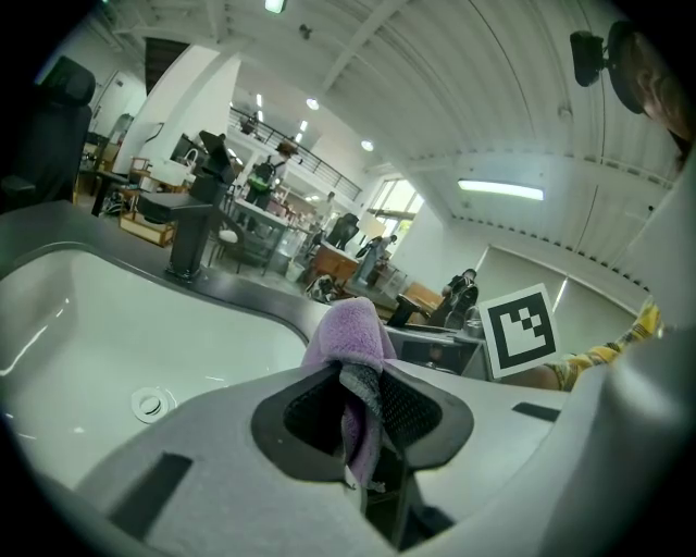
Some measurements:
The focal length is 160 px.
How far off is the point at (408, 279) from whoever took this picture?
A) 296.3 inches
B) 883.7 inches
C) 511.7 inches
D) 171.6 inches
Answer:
D
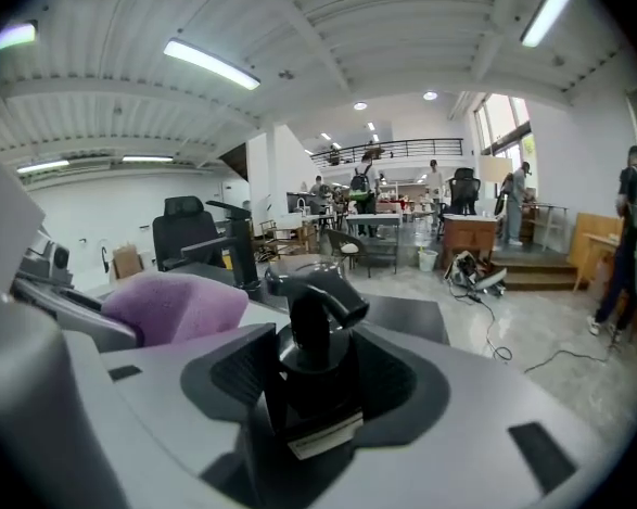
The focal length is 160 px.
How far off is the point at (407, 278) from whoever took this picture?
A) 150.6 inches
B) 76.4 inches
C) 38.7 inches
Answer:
B
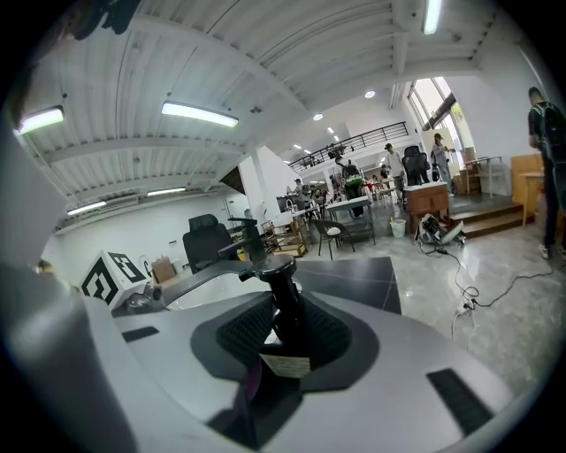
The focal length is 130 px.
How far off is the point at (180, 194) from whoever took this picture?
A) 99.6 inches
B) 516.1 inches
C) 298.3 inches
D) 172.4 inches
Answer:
D
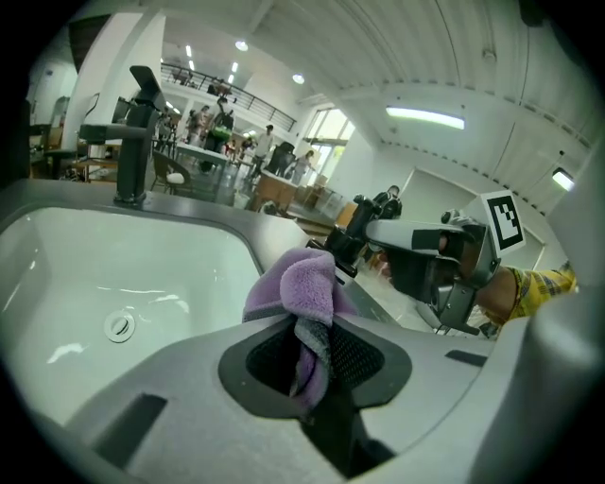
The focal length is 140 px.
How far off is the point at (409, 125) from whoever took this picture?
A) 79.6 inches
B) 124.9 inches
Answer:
A
